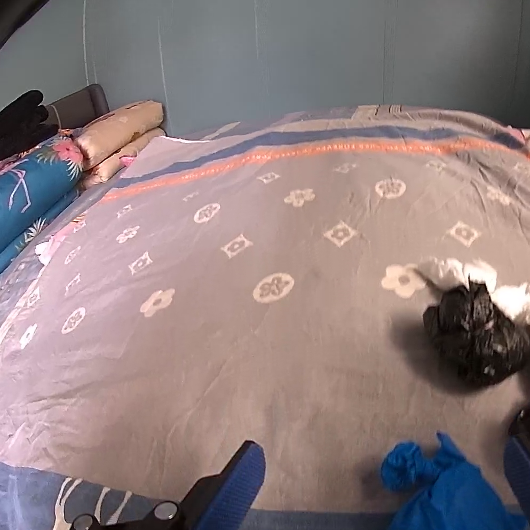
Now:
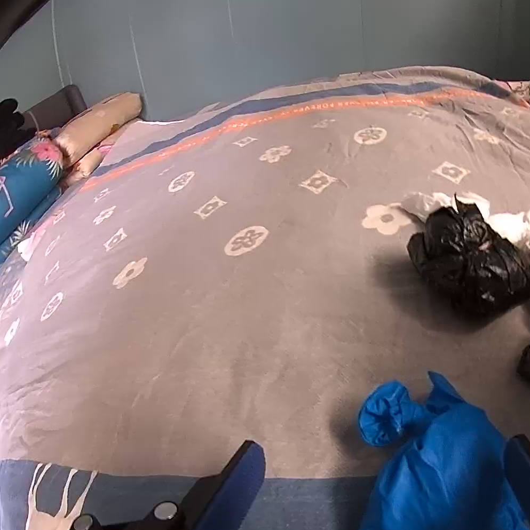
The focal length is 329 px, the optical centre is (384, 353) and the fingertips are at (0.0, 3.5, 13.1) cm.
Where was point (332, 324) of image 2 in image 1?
[355, 381]
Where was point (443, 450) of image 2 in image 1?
[447, 497]
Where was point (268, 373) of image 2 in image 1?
[299, 421]
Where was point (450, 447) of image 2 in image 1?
[452, 495]
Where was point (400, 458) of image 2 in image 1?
[414, 502]
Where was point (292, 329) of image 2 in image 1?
[319, 382]
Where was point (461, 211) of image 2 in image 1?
[472, 290]
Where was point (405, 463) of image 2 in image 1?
[417, 506]
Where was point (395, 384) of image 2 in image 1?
[411, 444]
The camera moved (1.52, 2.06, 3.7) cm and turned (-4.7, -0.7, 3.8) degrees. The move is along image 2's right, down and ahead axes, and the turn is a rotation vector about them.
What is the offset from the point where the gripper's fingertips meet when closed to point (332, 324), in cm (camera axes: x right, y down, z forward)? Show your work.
Same point in image 1: (355, 381)
Lens distortion: small
Without the rotation = (355, 381) rotated by (4.7, 0.7, -3.8) degrees = (360, 356)
Parallax in y = 356 - 324 = 32 px
Pixels from centre = 356 - 353 = 3 px
Depth = (focal length · move down - pixels from centre · move ahead) / parallax = (329 · 2.06 - 3 · 3.7) / 32 = (677.74 - 11.1) / 32 = 666.64 / 32 = 20.8 cm
Right of the camera = (x - centre x) · depth / focal length = (332 - 384) · 20.8 / 329 = -3.3 cm
Down from the camera = (y - centre y) · depth / focal length = (324 - 353) · 20.8 / 329 = -1.8 cm
From the fingertips = (right, down, depth) - fingertips = (-3.3, -1.8, 20.8) - (0.0, 3.5, 13.1) = (-3.3, -5.3, 7.7) cm
Between the fingers? no
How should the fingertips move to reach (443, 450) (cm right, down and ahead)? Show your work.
Same point in image 1: (447, 497)
Lens distortion: too large to triangulate
Depth ≈ 11.5 cm
Right of the camera ≈ 2.2 cm
Down from the camera ≈ 3.5 cm
From the fingertips = (right, down, depth) - fingertips = (2.2, 3.5, 11.5) - (0.0, 3.5, 13.1) = (2.2, 0.0, -1.6) cm
Between the fingers? maybe
